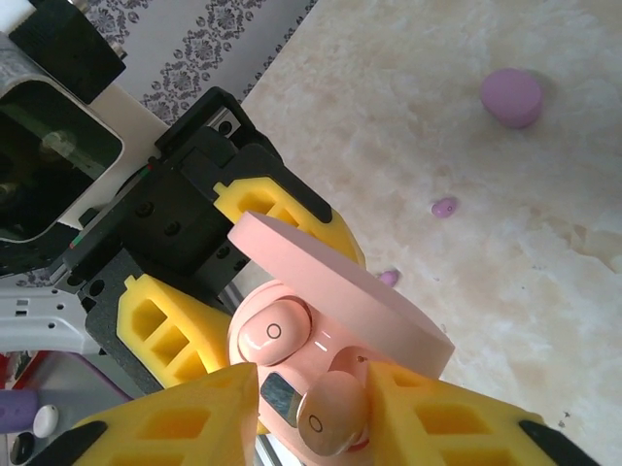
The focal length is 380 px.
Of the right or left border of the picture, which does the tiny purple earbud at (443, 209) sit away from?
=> left
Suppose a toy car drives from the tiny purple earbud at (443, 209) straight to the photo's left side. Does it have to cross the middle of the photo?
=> yes
